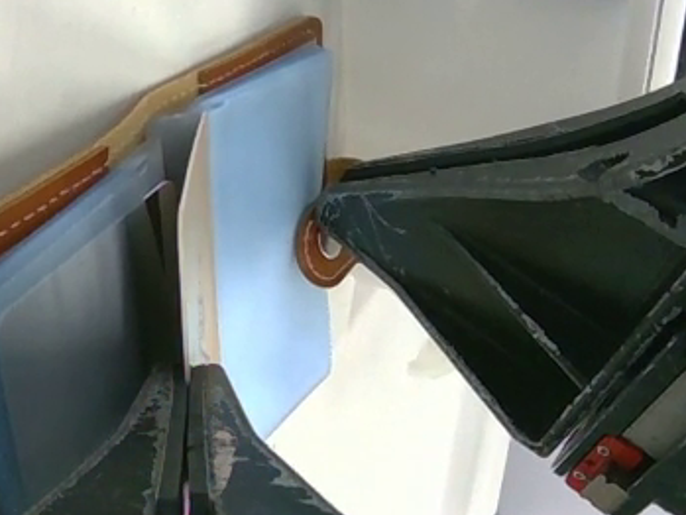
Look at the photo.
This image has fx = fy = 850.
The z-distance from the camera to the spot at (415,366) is 37.8 cm.
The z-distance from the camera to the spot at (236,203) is 18.2 cm.
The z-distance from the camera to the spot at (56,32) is 13.1 cm.
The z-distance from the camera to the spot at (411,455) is 40.7 cm.
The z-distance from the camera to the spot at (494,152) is 19.6 cm.
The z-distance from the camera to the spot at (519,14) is 21.5 cm.
